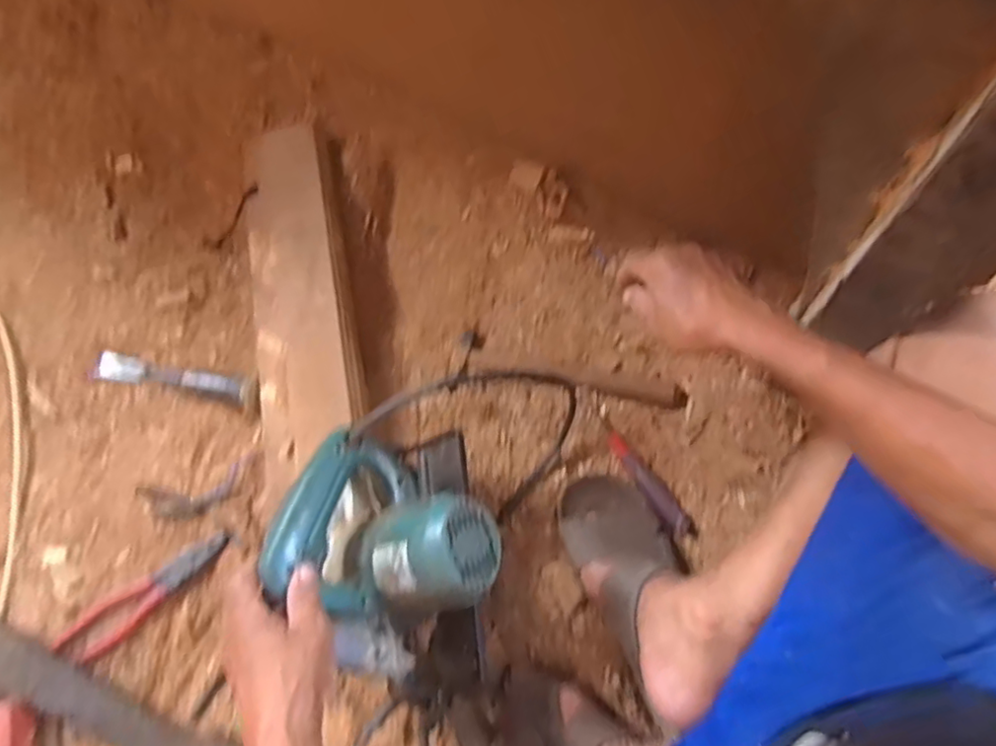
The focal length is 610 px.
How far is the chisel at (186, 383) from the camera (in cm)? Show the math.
Opposite edges: (97, 365), (258, 395)
Real span ≈ 20.5 cm
Apparent span = √((258 - 97)² + (395 - 365)²) = 164 px
Distance from the camera = focal length × real span / apparent span = 610 × 20.5 / 164 = 76.2 cm
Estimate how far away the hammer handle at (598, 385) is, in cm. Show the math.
Opposite edges: (484, 367), (687, 402)
Real span ≈ 25.4 cm
Apparent span = √((687 - 484)² + (402 - 367)²) = 206 px
Distance from the camera = focal length × real span / apparent span = 610 × 25.4 / 206 = 75.2 cm
